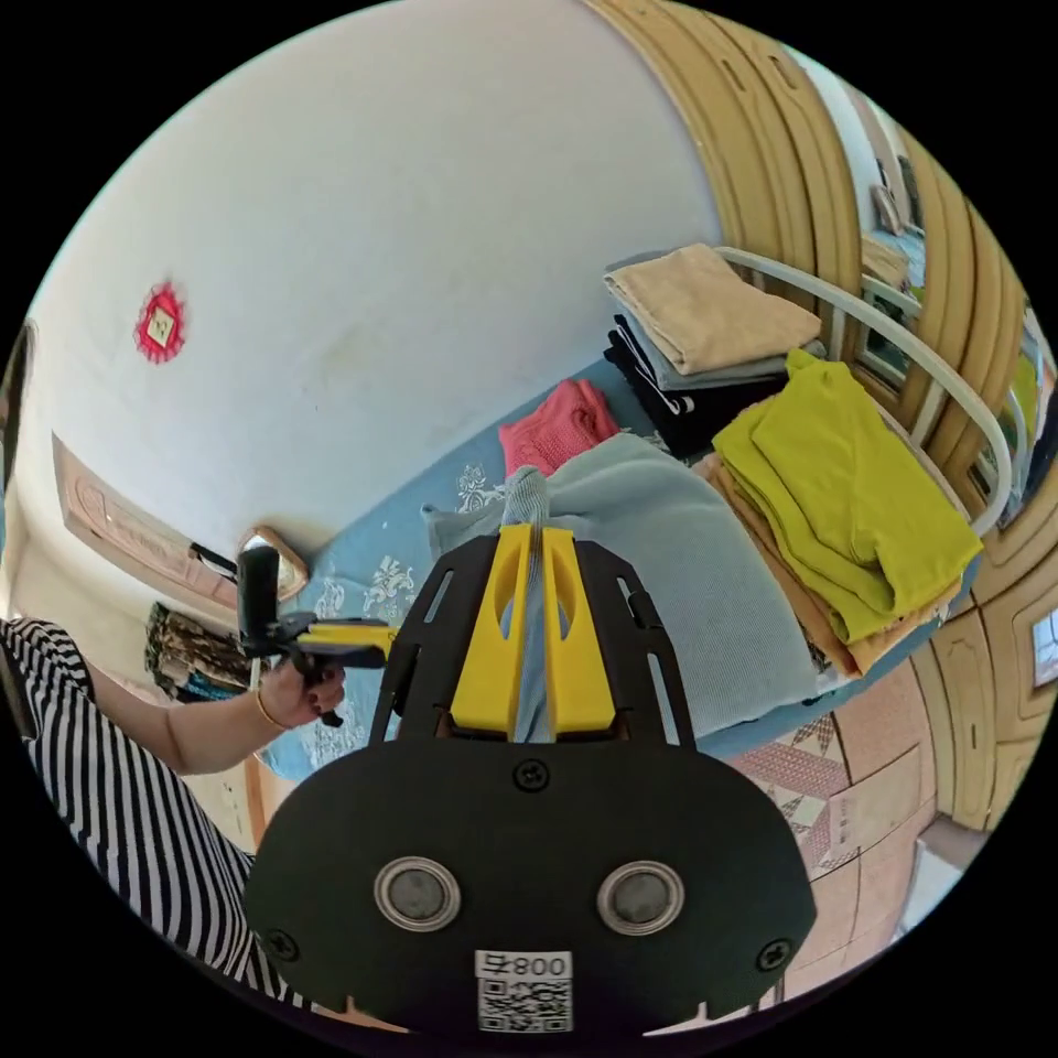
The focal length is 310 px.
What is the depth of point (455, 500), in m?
0.96
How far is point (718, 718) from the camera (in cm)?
19.9
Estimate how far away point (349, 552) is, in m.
1.19
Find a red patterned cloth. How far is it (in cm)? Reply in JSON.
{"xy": [574, 417], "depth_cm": 65.3}
